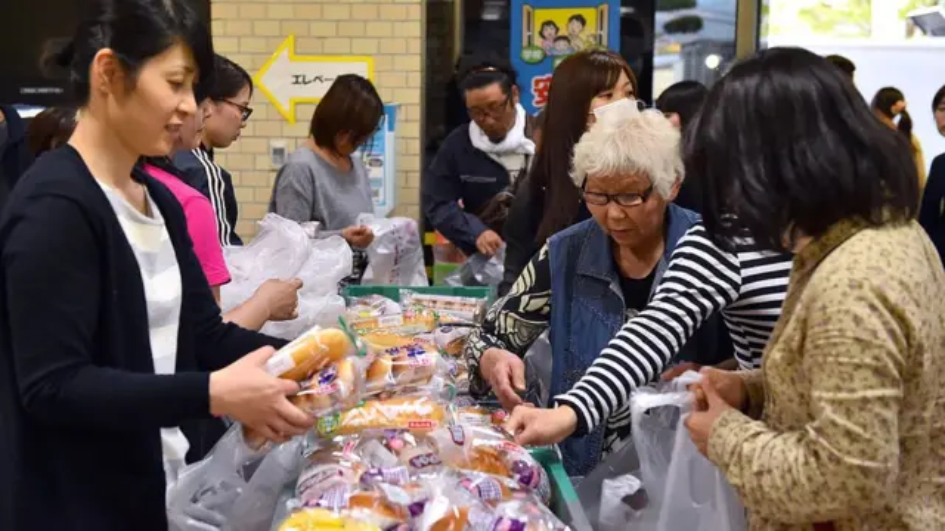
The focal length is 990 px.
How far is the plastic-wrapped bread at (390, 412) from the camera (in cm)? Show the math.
Opposite edges: (318, 420), (449, 414)
Actual size ~ 23.2 cm
Size in the image = sqrt((449 - 318)**2 + (420 - 414)**2) = 131 px
Depth = focal length * actual size / size in the image = 990 * 23.2 / 131 = 175.3 cm
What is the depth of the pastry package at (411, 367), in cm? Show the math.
Opposite edges: (366, 369), (448, 369)
Actual size ~ 15.8 cm
Size in the image = 448 - 366 = 82 px
Depth = focal length * actual size / size in the image = 990 * 15.8 / 82 = 190.8 cm
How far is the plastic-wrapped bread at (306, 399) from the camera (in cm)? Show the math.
Opposite edges: (243, 437), (366, 369)
Actual size ~ 21.9 cm
Size in the image = sqrt((366 - 243)**2 + (437 - 369)**2) = 141 px
Depth = focal length * actual size / size in the image = 990 * 21.9 / 141 = 153.8 cm
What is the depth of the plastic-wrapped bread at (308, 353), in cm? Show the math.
Opposite edges: (271, 374), (346, 333)
Actual size ~ 13.2 cm
Size in the image = sqrt((346 - 271)**2 + (374 - 333)**2) = 85 px
Depth = focal length * actual size / size in the image = 990 * 13.2 / 85 = 153.7 cm
